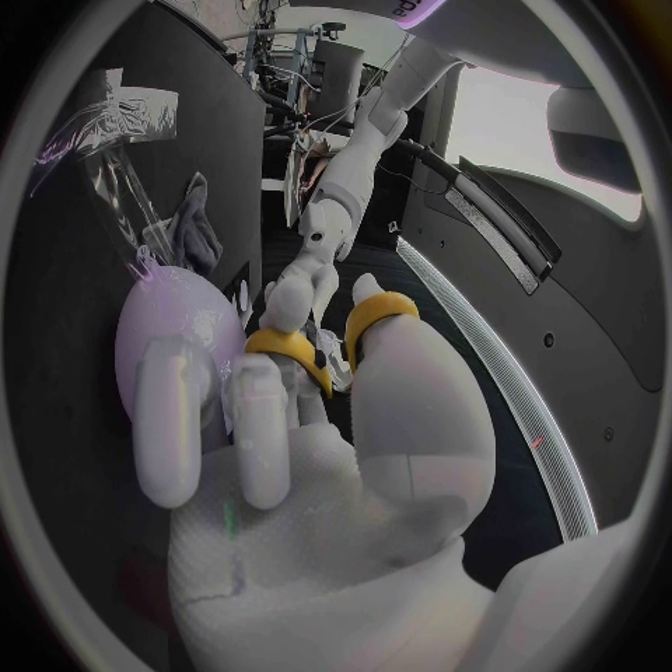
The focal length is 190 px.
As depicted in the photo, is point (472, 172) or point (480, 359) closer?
point (472, 172)

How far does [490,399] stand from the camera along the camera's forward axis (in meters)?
1.03

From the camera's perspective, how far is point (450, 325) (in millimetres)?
1628

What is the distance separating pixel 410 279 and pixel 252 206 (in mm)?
2102

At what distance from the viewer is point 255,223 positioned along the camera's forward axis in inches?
24.37

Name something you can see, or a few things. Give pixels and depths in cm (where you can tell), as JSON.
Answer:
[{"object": "balloon", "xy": [168, 329]}, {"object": "cloth", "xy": [195, 231], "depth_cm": 24.0}]

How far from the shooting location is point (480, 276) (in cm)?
131.6

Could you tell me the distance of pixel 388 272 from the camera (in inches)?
87.96

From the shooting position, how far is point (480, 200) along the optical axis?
1.312ft

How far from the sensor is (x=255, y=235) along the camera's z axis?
2.117ft

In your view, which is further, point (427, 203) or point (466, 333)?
point (427, 203)

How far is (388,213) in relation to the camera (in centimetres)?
266.7

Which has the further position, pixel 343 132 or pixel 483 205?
pixel 343 132

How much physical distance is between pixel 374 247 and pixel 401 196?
0.79 m

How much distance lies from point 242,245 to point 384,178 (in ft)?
8.79

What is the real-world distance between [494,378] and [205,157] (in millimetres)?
1859

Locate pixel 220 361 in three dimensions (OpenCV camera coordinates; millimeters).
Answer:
(-102, 21, 155)

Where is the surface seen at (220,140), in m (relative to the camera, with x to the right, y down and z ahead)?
(-0.240, -0.334, 0.282)
